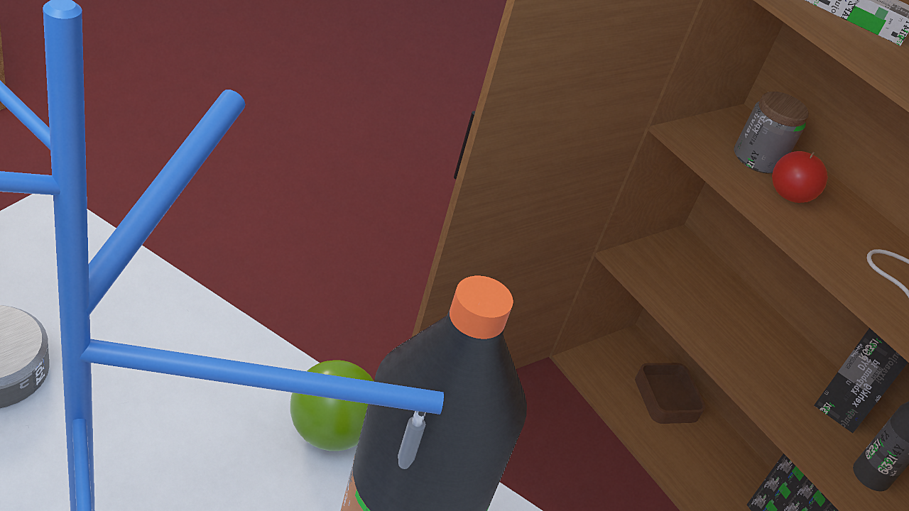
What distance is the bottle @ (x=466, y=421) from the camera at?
About 0.5 metres.

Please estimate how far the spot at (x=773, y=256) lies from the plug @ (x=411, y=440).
Somewhere around 1.4 metres.

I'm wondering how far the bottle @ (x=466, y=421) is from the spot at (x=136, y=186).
About 1.7 metres.

